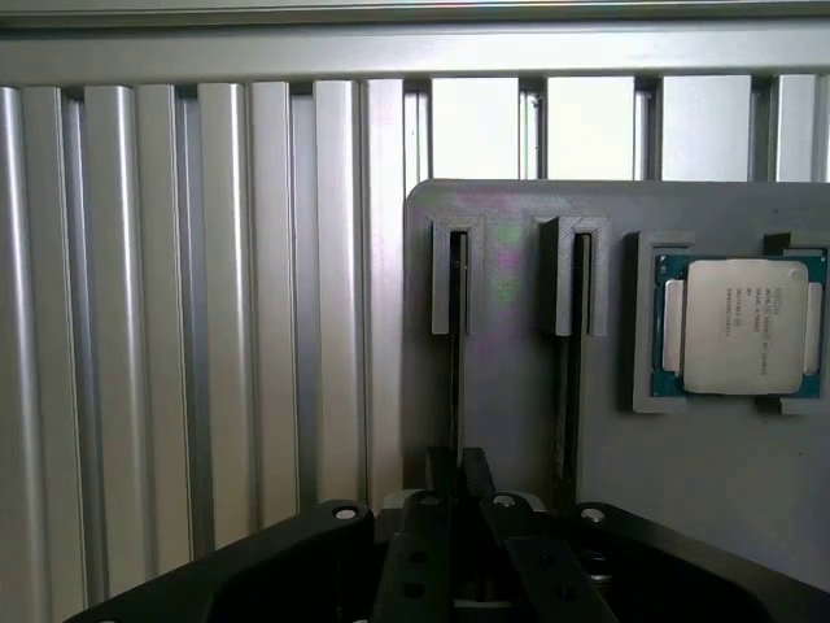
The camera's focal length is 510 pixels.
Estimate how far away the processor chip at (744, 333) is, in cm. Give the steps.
True size ≈ 4.1 cm
Endpoints: (742, 393), (748, 260)
Apparent size = √((748 − 742)² + (393 − 260)²) = 133 px
Depth = focal length × true size ÷ apparent size = 510 × 4.1 ÷ 133 = 15.7 cm
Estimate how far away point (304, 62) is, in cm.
17.4
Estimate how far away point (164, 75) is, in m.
0.175
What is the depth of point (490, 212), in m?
0.168
